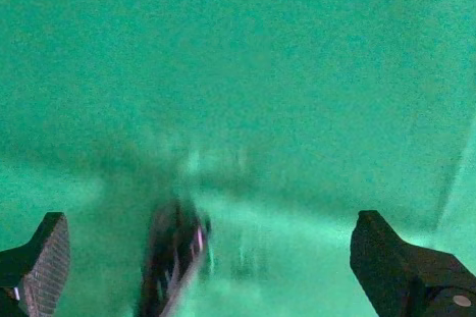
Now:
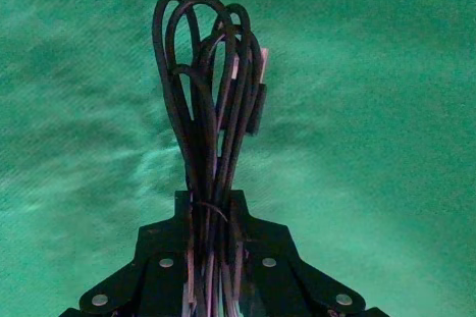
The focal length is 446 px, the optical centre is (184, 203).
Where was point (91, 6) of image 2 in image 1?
[119, 187]
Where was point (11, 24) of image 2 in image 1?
[67, 196]
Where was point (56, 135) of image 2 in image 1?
[88, 265]
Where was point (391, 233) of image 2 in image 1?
out of view
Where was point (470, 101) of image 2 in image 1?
hidden
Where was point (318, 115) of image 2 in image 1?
[266, 258]
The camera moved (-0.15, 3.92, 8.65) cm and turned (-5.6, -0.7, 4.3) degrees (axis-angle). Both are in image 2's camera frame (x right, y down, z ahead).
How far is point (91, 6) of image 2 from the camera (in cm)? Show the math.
Match in image 1: (119, 187)
Lens distortion: small
Without the rotation = (119, 187) rotated by (5.6, 0.7, -4.3) degrees = (121, 148)
Parallax in y = 148 - 6 = 142 px
Pixels from centre = 148 - 203 = -55 px
Depth = (focal length · move down - pixels from centre · move ahead) / parallax = (446 · 3.92 - (-55) · 8.65) / 142 = (1748.32 - (-475.75)) / 142 = 2224.07 / 142 = 15.7 cm
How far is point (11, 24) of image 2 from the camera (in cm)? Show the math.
Match in image 1: (67, 196)
Lens distortion: small
Without the rotation = (67, 196) rotated by (5.6, 0.7, -4.3) degrees = (70, 161)
Parallax in y = 161 - 24 = 137 px
Pixels from centre = 161 - 203 = -42 px
Depth = (focal length · move down - pixels from centre · move ahead) / parallax = (446 · 3.92 - (-42) · 8.65) / 137 = (1748.32 - (-363.3)) / 137 = 2111.62 / 137 = 15.4 cm
